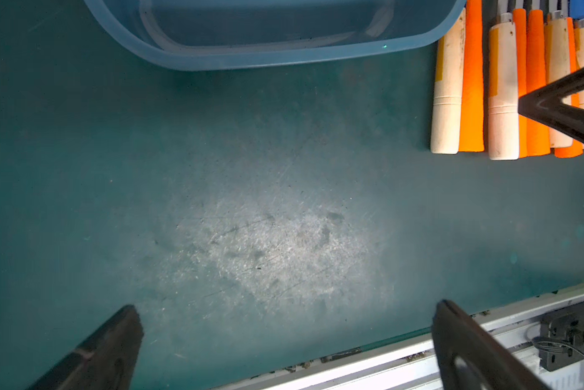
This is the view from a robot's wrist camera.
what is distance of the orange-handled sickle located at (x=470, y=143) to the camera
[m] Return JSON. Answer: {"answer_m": 0.280}
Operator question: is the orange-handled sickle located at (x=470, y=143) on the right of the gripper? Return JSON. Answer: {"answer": true}
